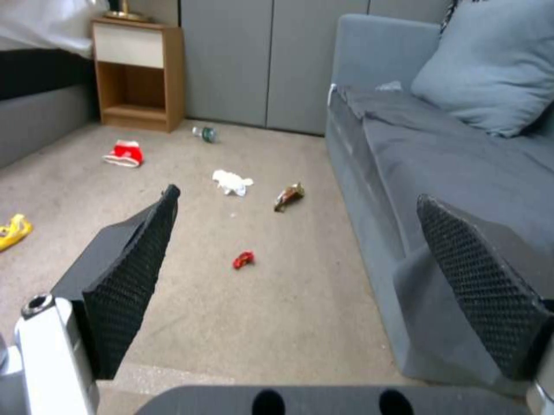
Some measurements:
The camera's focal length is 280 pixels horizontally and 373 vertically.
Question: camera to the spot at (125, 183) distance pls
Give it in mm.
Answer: Roughly 1118 millimetres

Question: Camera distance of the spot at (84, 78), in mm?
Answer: Roughly 1572 millimetres

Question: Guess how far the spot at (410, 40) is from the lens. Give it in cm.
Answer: Roughly 151 centimetres

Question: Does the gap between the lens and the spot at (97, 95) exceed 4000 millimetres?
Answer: No

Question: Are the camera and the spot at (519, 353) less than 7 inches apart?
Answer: Yes

